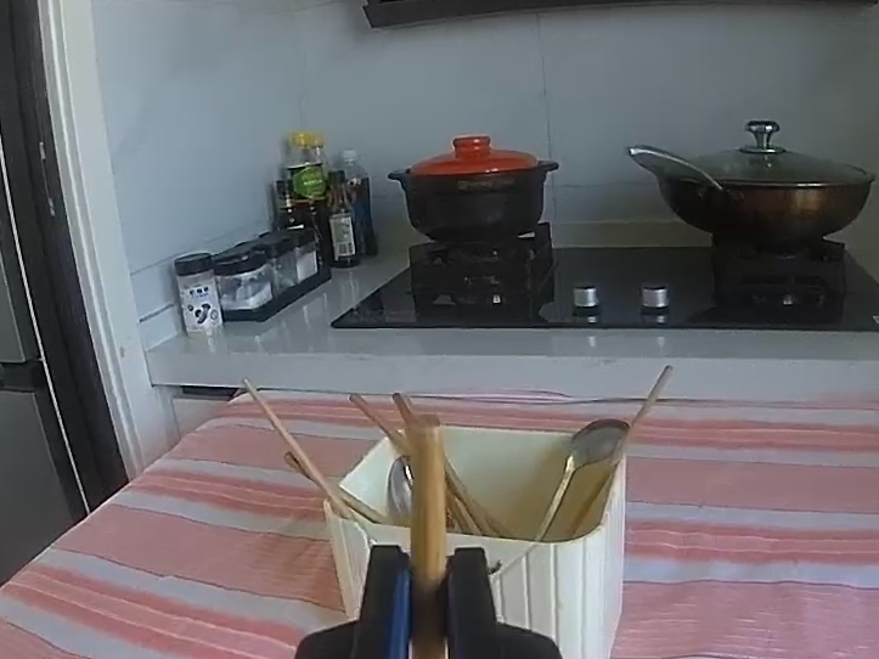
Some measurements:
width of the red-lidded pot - 20.3 cm
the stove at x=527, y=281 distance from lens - 106.3 cm
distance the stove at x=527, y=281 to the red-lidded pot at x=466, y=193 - 15.3 cm
